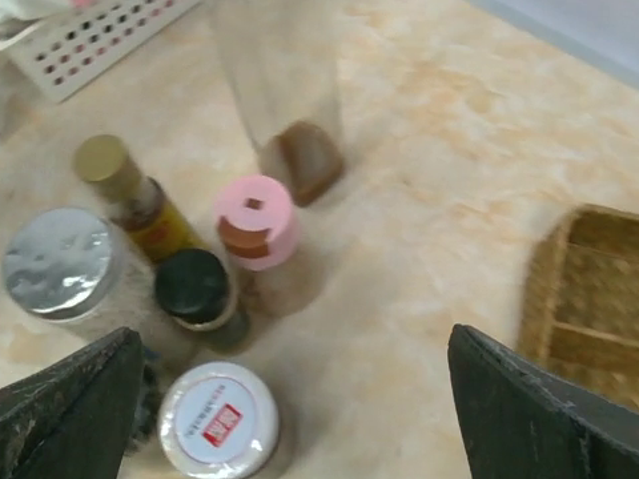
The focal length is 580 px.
Prompt: Checking alignment with the white-lidded jar at [218, 422]: does the arm go left or right?
Response: left

Prompt: The white-lidded jar at [218, 422]: how far in front of the fingers, along the direction the hand points? In inches, please.
Response: approximately 1.8 inches

